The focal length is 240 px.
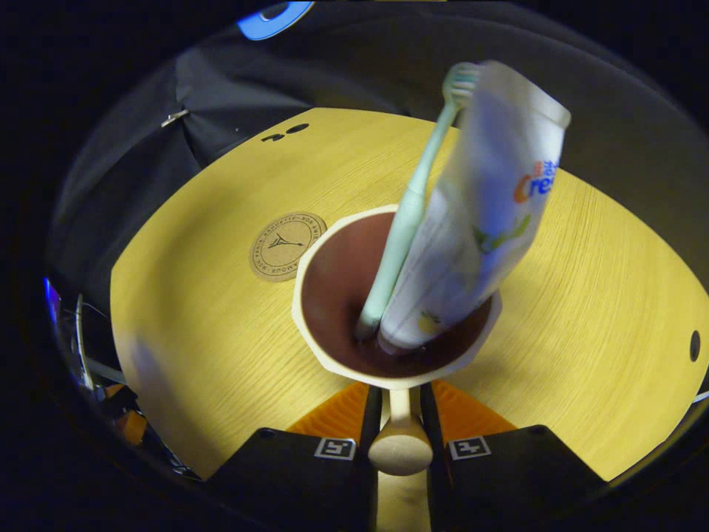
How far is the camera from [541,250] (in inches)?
6.49

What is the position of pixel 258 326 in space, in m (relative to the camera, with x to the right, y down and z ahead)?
(-0.090, 0.060, 0.198)

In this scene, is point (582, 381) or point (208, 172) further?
point (208, 172)

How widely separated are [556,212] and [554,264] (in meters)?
0.083

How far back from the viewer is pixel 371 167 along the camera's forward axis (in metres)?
0.287

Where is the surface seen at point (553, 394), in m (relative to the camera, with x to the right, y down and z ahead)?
(0.137, 0.106, 0.100)

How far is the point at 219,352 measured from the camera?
0.637 feet

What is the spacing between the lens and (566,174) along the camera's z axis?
20.8 cm

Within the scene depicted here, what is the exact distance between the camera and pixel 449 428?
68 mm

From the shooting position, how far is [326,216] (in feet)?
0.828

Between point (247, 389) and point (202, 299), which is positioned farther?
point (202, 299)

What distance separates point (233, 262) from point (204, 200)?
244mm

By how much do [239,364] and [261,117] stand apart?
0.820 metres

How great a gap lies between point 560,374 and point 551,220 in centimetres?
17.3

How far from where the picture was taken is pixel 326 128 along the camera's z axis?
41.5 cm

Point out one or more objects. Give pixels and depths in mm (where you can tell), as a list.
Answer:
- coaster (287, 246): 241 mm
- toothbrush (408, 214)
- cup (337, 355)

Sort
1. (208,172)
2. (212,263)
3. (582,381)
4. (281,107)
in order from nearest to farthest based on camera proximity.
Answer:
(582,381), (212,263), (208,172), (281,107)

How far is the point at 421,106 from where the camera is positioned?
323 millimetres
